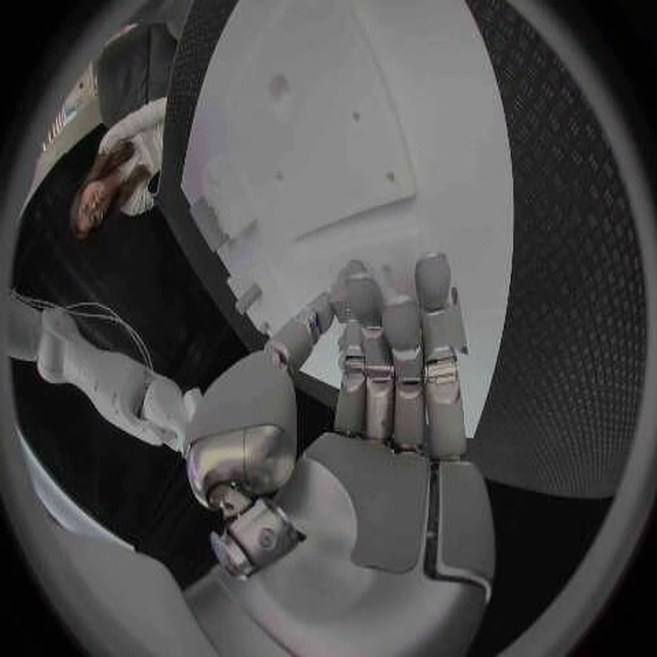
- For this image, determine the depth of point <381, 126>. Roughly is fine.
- ~0.07 meters.
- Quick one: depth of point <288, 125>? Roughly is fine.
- ~0.09 meters.
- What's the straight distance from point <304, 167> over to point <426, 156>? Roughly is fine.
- ~0.08 meters.
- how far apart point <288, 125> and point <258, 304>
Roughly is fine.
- ~0.22 meters.
